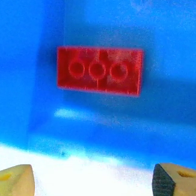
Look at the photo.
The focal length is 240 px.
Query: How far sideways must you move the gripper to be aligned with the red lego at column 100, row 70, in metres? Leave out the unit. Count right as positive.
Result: 0.006
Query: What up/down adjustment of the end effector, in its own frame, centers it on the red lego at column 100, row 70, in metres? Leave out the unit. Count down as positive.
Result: -0.006
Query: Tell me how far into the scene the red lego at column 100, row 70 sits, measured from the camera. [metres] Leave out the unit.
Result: 0.176
